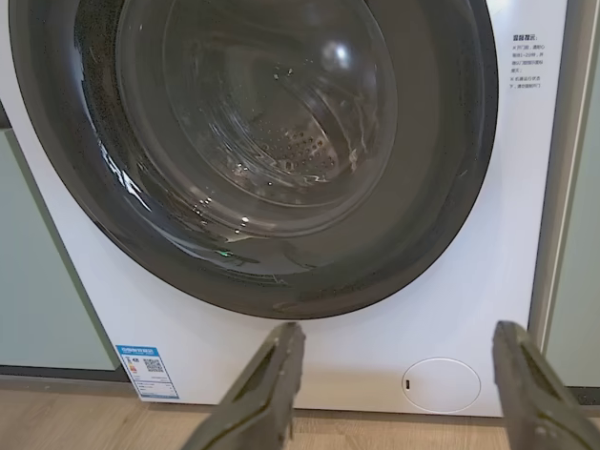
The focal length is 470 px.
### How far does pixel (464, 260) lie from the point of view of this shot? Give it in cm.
54 centimeters.

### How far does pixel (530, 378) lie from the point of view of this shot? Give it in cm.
8 centimeters.

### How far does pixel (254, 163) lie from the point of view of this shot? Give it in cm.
58 centimeters.

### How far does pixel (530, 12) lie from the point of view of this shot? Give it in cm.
42 centimeters.

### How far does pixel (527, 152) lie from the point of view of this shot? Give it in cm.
47 centimeters.

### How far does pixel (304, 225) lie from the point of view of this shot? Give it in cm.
58 centimeters.

